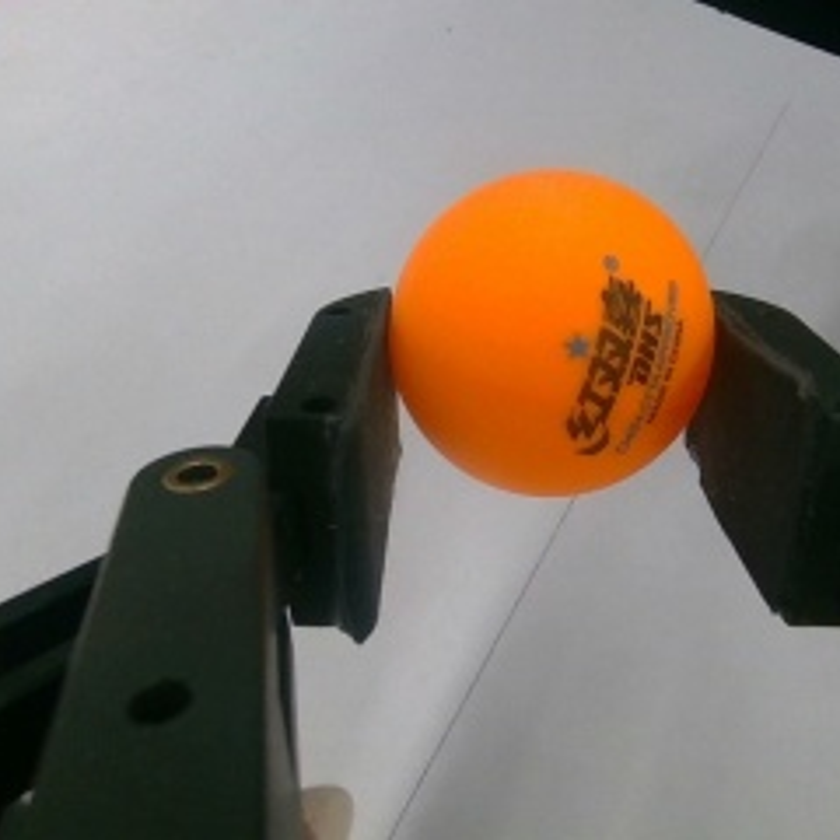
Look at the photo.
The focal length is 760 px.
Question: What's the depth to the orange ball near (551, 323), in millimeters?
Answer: 71

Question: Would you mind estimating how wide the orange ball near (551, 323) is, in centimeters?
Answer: 3.4

